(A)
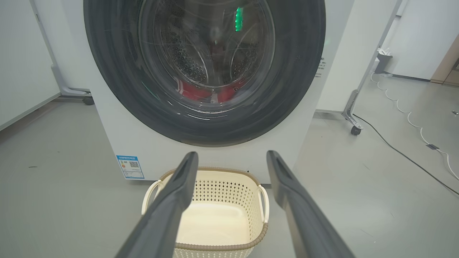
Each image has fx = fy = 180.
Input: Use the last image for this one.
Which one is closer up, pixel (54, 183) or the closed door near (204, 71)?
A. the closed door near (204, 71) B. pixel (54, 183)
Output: A. the closed door near (204, 71)
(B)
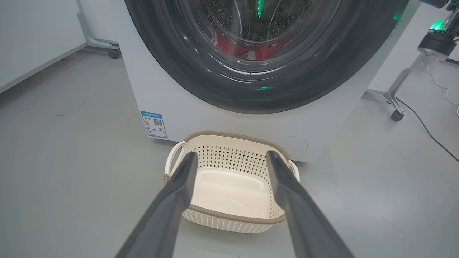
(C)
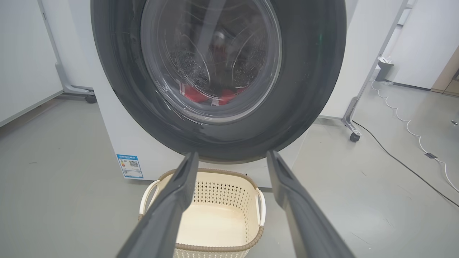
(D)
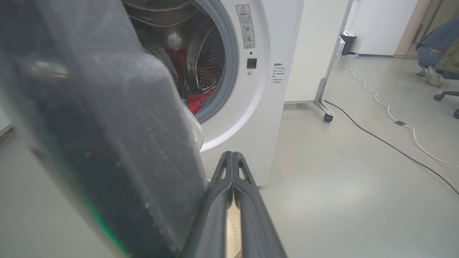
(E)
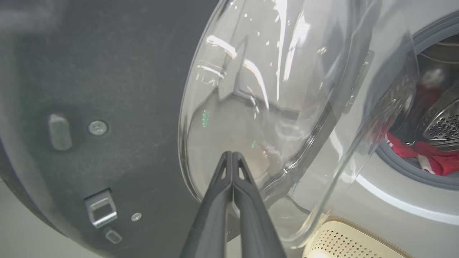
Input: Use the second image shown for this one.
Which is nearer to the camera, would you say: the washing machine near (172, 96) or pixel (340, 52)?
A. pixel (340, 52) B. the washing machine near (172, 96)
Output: A. pixel (340, 52)
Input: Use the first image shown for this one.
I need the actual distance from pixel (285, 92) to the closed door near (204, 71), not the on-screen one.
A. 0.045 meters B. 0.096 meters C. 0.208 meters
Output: C. 0.208 meters
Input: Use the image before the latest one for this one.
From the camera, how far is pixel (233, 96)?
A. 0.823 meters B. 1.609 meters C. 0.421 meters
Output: C. 0.421 meters
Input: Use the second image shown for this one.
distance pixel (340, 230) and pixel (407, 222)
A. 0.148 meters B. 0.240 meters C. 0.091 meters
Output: B. 0.240 meters
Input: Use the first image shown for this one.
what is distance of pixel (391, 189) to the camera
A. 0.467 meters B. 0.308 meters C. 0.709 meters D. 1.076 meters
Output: C. 0.709 meters
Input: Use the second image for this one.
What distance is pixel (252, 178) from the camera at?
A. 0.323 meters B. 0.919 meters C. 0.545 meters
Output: C. 0.545 meters
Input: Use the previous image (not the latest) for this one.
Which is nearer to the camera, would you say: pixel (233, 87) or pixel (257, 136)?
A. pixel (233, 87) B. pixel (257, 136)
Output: A. pixel (233, 87)
